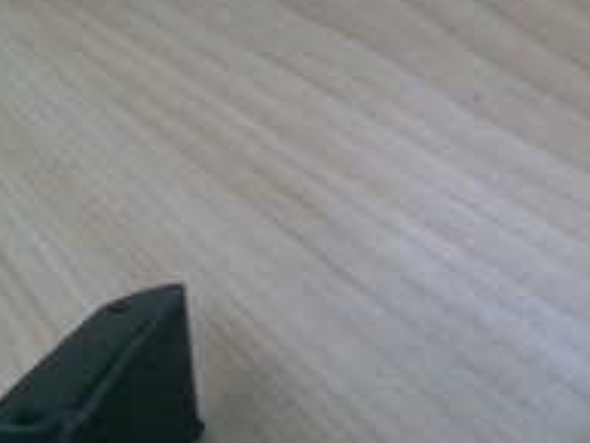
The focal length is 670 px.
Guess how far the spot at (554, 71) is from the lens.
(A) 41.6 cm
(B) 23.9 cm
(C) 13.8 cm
(C) 13.8 cm
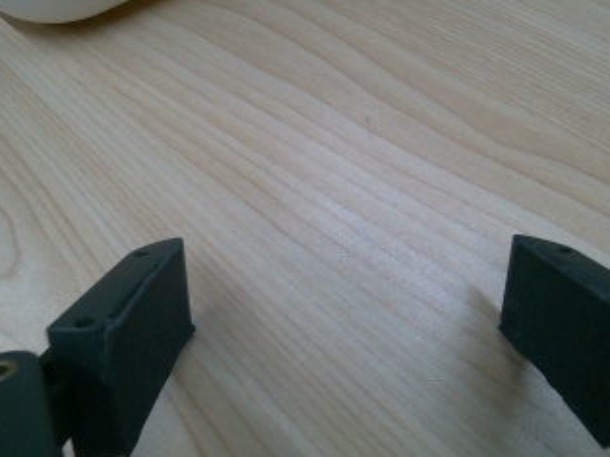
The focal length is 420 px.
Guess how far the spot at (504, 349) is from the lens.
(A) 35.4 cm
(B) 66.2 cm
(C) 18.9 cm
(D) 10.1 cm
(D) 10.1 cm
